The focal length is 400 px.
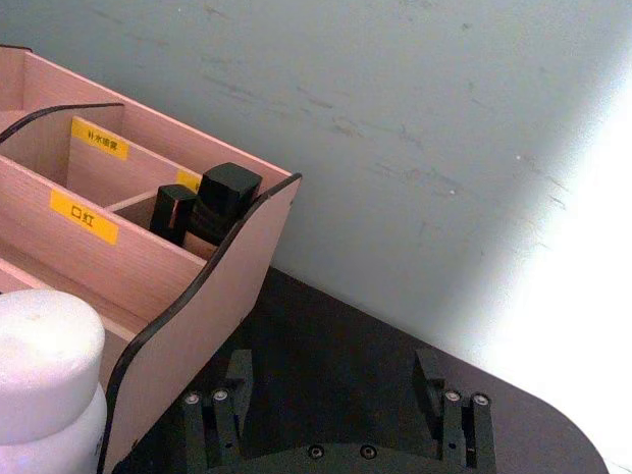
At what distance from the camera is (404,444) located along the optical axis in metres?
0.300

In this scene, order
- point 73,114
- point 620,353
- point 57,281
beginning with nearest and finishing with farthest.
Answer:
point 57,281 < point 73,114 < point 620,353

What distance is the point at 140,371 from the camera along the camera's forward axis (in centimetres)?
18.7

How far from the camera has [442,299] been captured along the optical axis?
0.419m

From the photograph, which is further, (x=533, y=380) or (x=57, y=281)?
(x=533, y=380)

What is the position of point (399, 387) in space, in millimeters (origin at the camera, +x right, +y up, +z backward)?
(72, -131, -349)

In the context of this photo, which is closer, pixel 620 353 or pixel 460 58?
pixel 460 58

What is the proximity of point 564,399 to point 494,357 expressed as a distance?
0.272 feet

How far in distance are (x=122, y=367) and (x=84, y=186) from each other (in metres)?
0.196

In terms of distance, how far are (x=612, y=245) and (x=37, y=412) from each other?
1.393ft

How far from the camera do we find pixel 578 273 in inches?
14.70

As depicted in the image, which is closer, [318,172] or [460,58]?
[460,58]

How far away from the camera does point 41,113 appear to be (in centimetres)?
26.8

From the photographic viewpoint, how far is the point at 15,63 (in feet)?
1.132

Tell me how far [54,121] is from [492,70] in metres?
0.342

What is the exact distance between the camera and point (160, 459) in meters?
0.231

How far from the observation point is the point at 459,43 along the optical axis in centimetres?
33.5

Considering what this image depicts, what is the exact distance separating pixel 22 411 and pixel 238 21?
374 mm

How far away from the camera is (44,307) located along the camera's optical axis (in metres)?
0.111

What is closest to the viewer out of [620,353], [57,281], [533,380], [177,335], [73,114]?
[177,335]

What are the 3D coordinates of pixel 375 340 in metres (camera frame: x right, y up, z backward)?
(0.058, -0.102, -0.393)

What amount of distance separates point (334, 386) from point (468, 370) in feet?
0.535

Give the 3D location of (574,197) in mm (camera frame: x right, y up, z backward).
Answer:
(228, 35, -353)
